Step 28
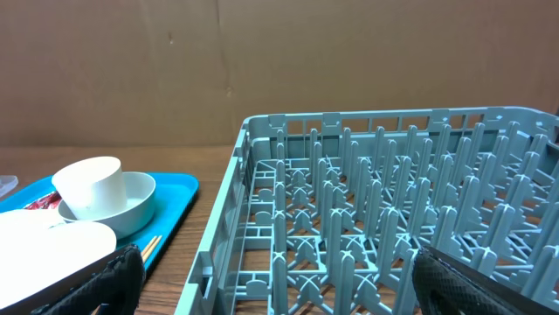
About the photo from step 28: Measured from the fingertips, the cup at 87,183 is 13.2 inches away.
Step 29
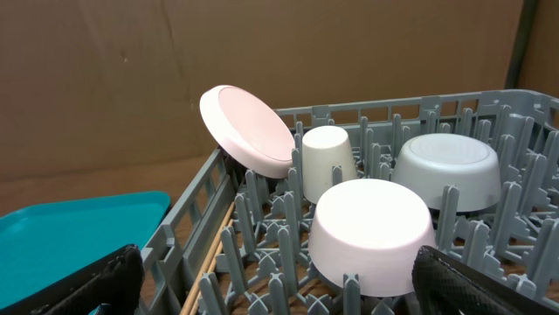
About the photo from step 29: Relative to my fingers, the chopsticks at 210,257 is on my left.
